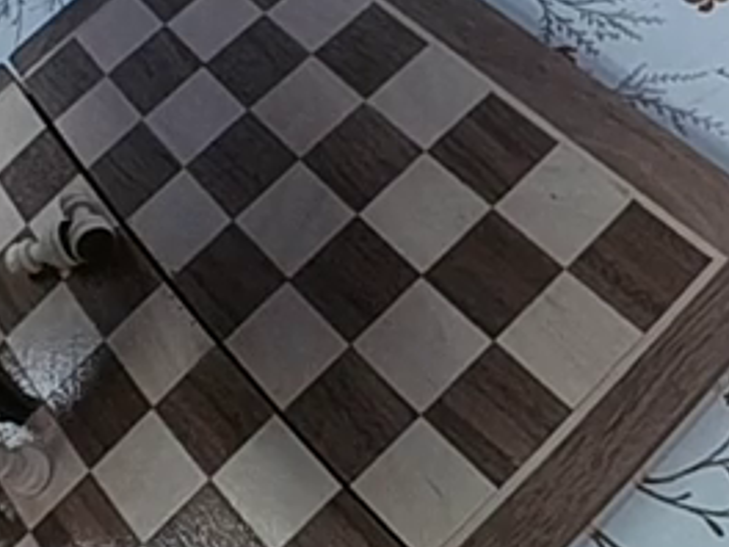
Q1. Depth of the board at pixel (360, 288) from the viewer? Reply in plain English.
A1. Approximately 11.2 inches.

Q2. What is the distance between the camera and the spot at (680, 230)? Reply in plain English.
A2. That's 10.3 inches.

Q3. What's the camera depth reading for the spot at (448, 410)? Reply in plain English.
A3. I'd estimate 10.3 inches.

Q4. Let me know the depth of the spot at (67, 172). Reply in plain English.
A4. Roughly 13.2 inches.

Q5. Is the spot at (672, 296) nearer to the camera than the spot at (202, 319), or the other way round? Reply in plain English.
A5. The spot at (672, 296) is closer to the camera.

Q6. Compare the spot at (20, 285) with the spot at (73, 15): which one is closer to the camera? Reply in plain English.
A6. That would be the spot at (20, 285).

